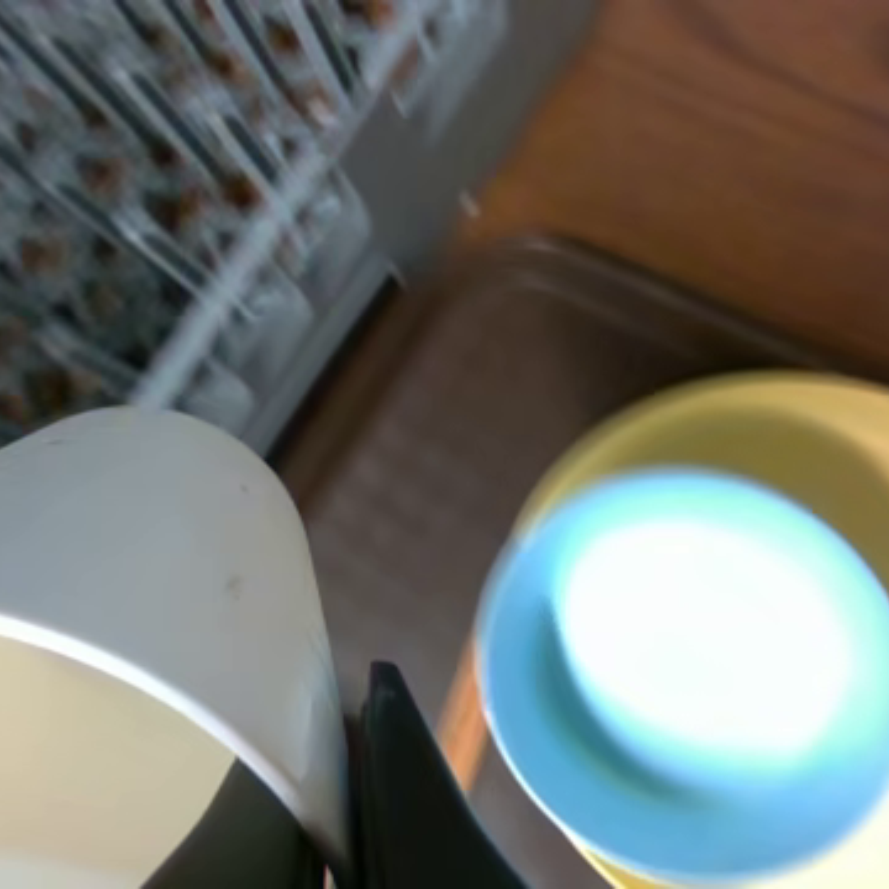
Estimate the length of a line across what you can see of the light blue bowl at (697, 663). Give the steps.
Real size ≈ 12.0 cm
Edges: (531, 795), (858, 557)
Size in pixels = sqrt((858 - 531)^2 + (795 - 557)^2) = 404 px
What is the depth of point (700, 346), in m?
0.31
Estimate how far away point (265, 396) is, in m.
0.31
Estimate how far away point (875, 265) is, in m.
0.30
